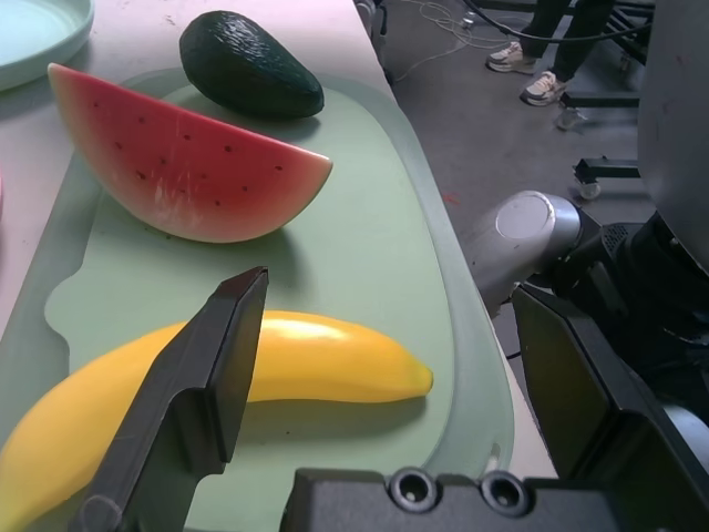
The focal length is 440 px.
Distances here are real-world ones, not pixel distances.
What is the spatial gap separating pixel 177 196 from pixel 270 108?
109mm

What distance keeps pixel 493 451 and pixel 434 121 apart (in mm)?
1706

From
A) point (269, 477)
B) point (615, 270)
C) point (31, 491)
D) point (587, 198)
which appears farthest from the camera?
point (587, 198)

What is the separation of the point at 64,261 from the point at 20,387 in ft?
0.221

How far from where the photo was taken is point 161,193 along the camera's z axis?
213 millimetres

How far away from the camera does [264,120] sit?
309 mm

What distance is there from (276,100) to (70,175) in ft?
0.433

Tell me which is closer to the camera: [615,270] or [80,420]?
[80,420]

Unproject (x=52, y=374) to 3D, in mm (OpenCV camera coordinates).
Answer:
(-128, 45, 184)

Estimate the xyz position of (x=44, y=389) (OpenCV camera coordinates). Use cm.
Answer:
(-12.8, 5.0, 17.9)

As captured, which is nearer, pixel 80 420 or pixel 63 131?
pixel 80 420

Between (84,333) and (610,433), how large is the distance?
205 mm

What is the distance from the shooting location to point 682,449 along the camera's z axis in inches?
2.81

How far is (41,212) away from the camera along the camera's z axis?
236 millimetres

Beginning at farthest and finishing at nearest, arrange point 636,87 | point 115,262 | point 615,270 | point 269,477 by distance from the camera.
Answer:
point 636,87, point 615,270, point 115,262, point 269,477

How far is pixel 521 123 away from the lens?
1783 millimetres

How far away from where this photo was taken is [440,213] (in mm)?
285

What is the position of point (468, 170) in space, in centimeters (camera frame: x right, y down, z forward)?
(40.4, -35.2, 155.8)

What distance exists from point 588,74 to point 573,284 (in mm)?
2065

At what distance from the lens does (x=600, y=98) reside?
1767 mm

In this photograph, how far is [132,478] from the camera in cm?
6.3

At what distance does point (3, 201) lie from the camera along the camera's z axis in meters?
0.235

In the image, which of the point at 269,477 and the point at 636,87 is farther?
the point at 636,87
